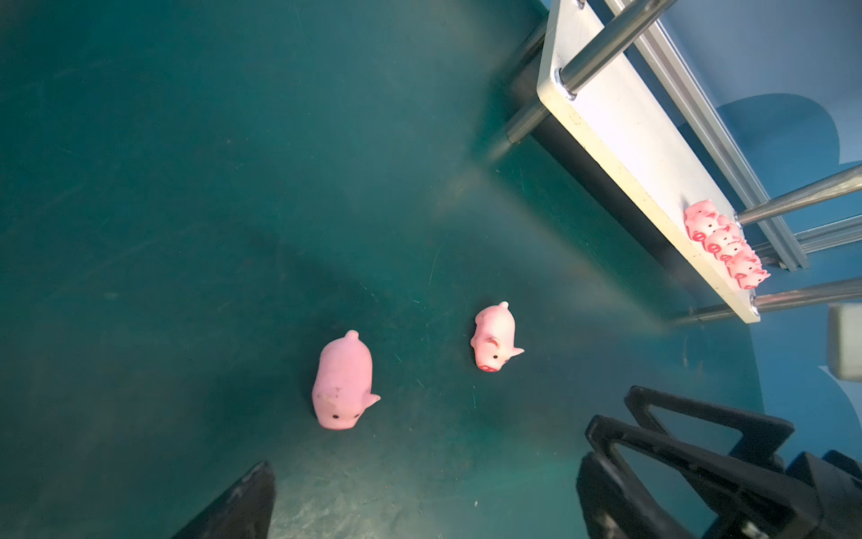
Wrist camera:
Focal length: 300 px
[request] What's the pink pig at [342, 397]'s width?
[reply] 1.2 inches
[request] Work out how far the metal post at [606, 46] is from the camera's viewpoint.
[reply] 9.4 inches
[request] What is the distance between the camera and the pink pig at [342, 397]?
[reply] 6.0 inches
